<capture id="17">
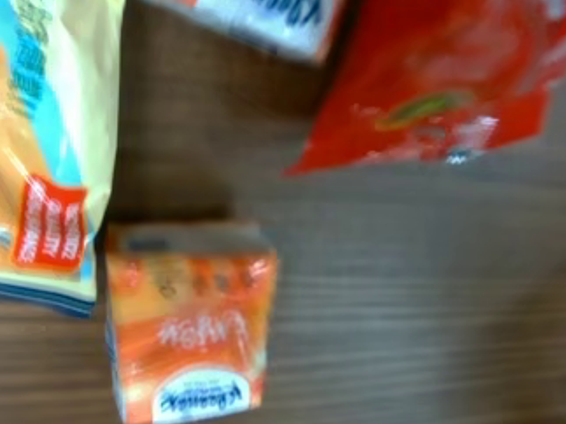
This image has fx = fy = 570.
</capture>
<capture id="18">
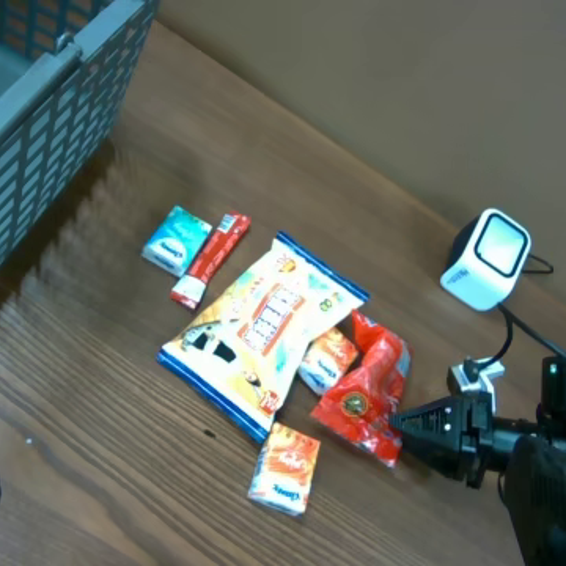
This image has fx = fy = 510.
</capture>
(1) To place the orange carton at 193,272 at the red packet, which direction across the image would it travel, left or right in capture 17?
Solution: right
